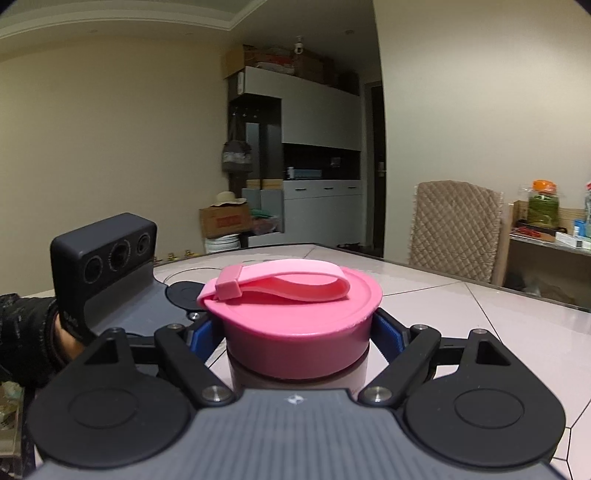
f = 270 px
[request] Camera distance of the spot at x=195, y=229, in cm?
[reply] 232.4 cm
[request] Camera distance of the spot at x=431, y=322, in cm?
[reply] 35.5 cm
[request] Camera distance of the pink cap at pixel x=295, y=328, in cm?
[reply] 10.5 cm
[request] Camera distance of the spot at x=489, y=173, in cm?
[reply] 98.2 cm
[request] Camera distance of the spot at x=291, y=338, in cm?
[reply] 10.1 cm
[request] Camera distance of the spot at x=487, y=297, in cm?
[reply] 41.3 cm
